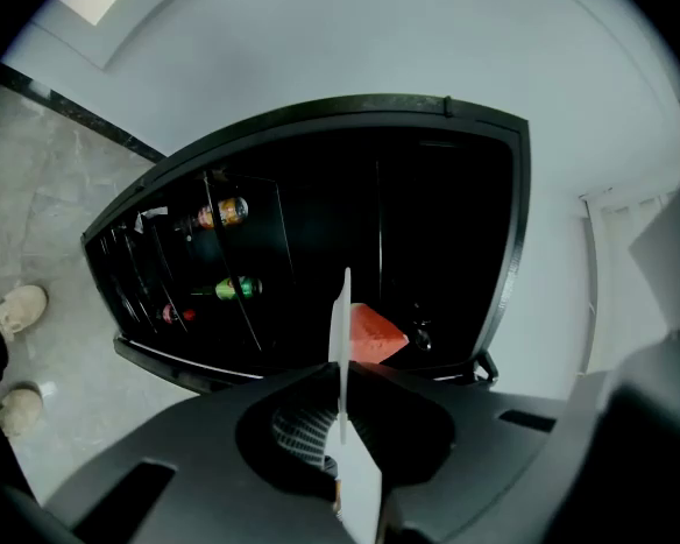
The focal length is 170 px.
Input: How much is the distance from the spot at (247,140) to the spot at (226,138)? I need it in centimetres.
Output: 2.6 cm.
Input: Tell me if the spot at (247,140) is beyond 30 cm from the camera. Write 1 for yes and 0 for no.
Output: 0
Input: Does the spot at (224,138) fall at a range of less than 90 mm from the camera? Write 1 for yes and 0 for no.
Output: 0
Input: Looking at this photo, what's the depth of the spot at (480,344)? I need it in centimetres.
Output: 22.4 cm.
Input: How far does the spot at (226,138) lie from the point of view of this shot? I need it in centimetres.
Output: 14.7 cm.
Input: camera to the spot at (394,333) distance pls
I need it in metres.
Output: 0.155 m.
